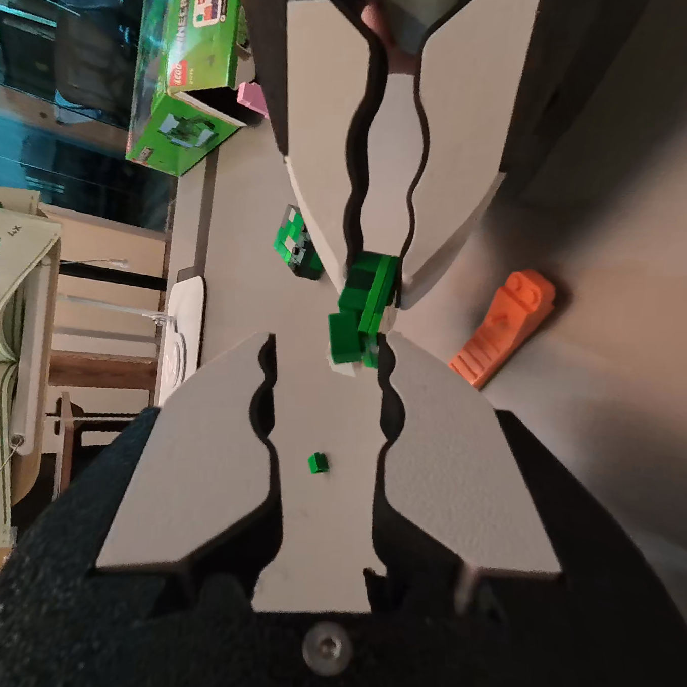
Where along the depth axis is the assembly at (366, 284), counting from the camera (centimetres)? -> 15
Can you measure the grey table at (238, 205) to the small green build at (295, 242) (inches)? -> 7
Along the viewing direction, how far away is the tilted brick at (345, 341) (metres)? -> 0.14
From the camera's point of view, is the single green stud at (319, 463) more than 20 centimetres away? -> Yep.
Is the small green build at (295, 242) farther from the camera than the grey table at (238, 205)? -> Nope.
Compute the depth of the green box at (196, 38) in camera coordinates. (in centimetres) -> 36
